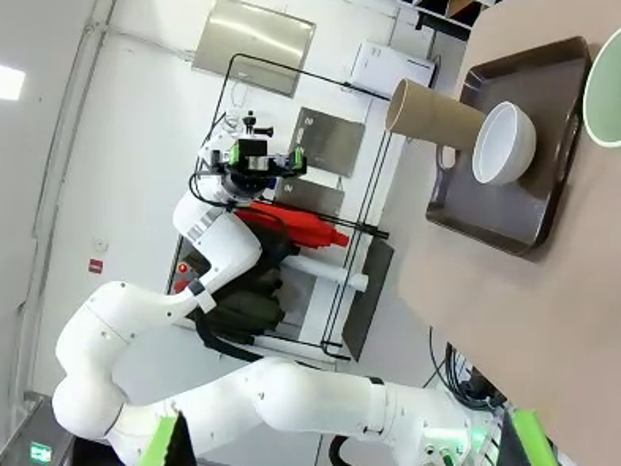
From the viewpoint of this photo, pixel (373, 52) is 4.28 meters away.
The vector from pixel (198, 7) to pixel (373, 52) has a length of 1.39 meters.
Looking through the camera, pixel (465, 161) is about 0.94 meters away.
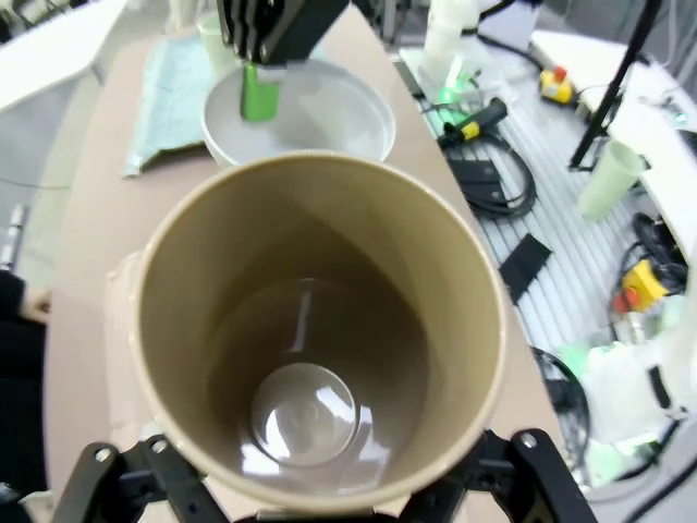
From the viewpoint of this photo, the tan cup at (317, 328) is 0.16 meters away.
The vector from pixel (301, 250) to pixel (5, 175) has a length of 2.47 meters.
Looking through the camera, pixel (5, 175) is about 1.63 meters away.
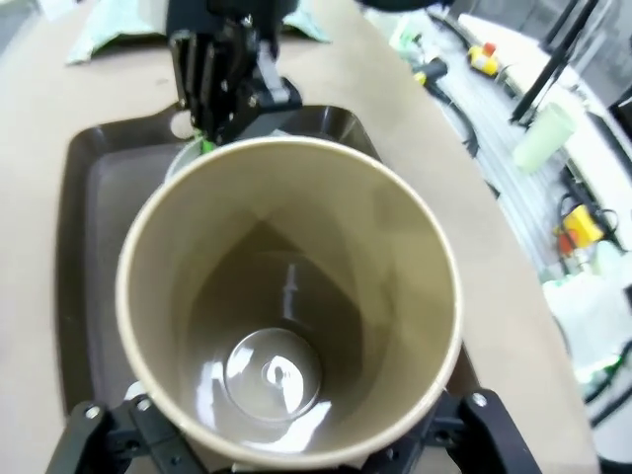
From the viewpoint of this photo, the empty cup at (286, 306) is 0.16 meters away.
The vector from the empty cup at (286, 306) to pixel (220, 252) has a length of 0.05 meters.
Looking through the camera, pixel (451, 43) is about 0.95 meters away.
